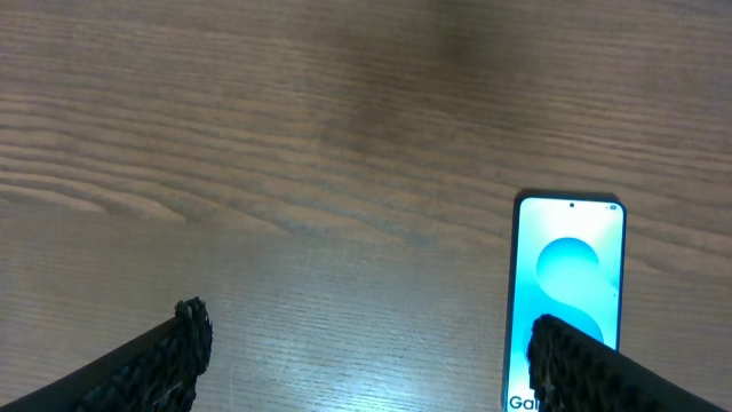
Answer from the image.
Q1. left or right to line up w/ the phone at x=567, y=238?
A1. Right

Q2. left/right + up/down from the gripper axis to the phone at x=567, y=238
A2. 13.9 cm right; 6.1 cm down

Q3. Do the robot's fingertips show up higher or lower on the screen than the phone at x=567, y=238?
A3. Lower

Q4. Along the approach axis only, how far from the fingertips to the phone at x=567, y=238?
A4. 15.1 cm

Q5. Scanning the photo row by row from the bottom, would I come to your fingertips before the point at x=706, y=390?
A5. No

